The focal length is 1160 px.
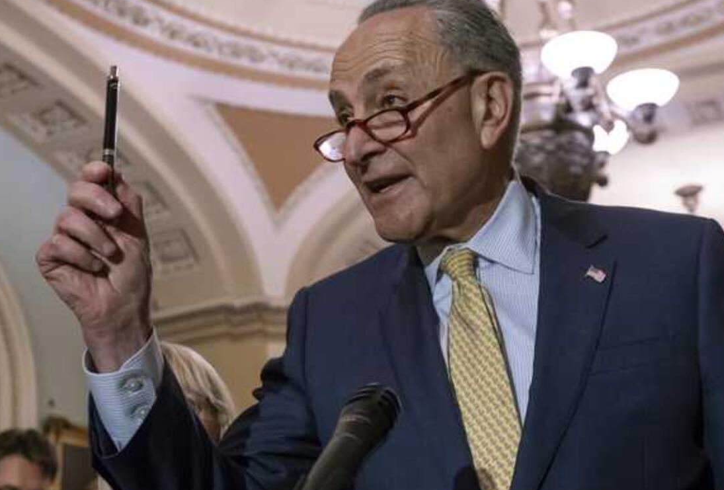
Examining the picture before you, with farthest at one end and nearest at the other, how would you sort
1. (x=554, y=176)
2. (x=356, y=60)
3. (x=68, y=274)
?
(x=554, y=176)
(x=356, y=60)
(x=68, y=274)

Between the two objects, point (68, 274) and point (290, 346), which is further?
point (290, 346)

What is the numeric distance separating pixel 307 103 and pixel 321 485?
7333mm

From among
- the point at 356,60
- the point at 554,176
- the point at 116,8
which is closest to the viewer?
the point at 356,60

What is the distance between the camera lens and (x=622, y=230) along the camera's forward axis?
1553mm

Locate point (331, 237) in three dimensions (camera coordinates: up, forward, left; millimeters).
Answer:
(59, 8655, 227)

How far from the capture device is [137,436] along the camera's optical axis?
133 cm

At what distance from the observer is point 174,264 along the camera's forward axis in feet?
27.6

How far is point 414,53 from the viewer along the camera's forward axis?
1532 mm

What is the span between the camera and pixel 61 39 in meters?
6.78

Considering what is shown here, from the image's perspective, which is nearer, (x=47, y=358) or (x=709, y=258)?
(x=709, y=258)

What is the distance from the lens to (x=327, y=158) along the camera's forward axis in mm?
1621

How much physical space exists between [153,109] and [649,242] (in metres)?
6.31

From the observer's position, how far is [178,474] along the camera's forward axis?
1.34 meters

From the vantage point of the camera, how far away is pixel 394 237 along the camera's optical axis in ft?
4.82

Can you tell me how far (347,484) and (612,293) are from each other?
21.1 inches

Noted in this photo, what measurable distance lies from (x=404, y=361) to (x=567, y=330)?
8.2 inches

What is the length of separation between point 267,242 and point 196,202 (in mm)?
629

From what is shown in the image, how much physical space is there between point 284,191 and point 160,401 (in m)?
7.07

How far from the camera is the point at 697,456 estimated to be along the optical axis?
1.37 m

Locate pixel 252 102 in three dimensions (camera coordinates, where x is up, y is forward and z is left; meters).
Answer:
(1.00, 8.08, 0.76)

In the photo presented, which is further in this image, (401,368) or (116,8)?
(116,8)

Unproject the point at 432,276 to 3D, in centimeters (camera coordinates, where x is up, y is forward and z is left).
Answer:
(-4, 159, -10)
